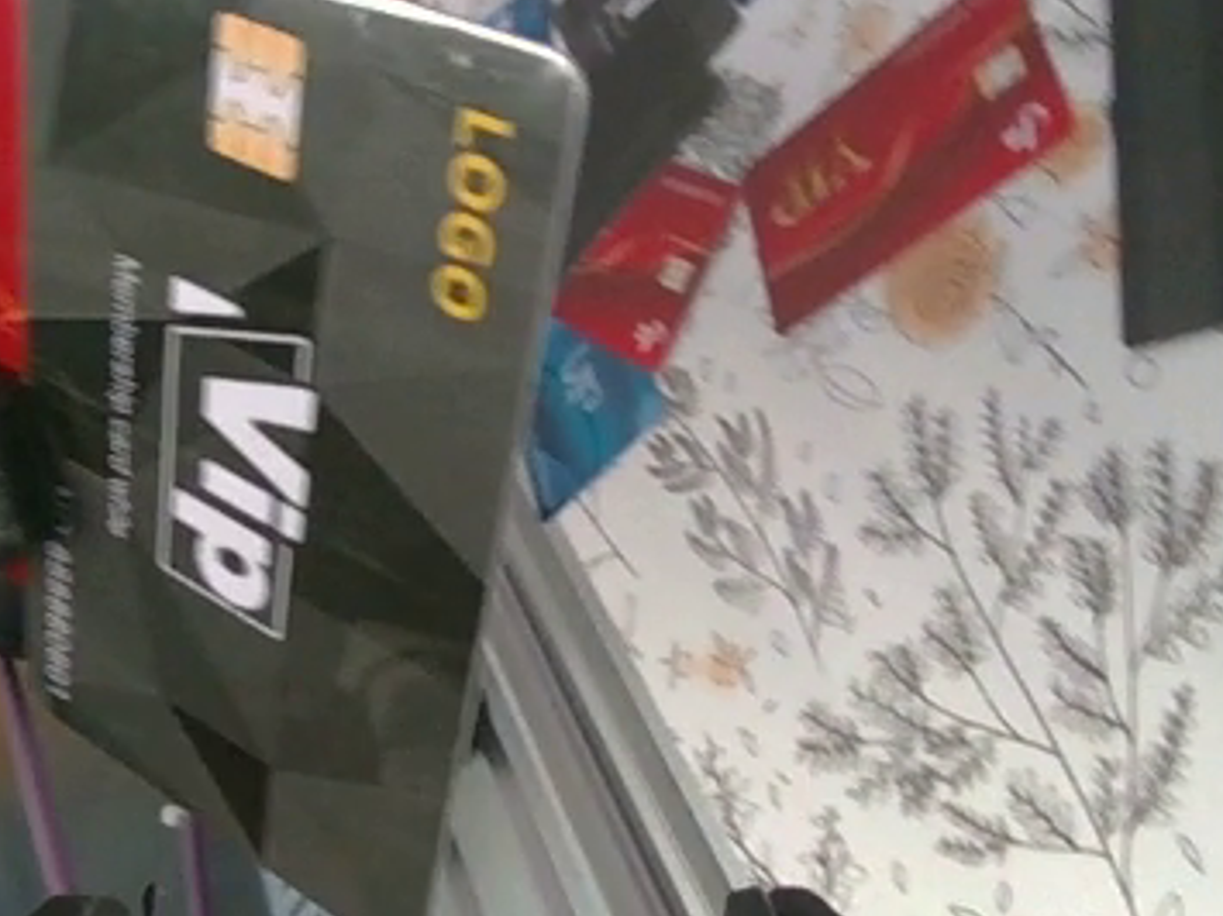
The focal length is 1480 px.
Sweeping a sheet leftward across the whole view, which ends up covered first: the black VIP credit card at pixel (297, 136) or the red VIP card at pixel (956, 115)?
the red VIP card
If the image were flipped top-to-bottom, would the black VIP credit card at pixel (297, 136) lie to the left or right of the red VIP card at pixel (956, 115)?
left
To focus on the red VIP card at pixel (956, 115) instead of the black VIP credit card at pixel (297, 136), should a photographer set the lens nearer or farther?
farther
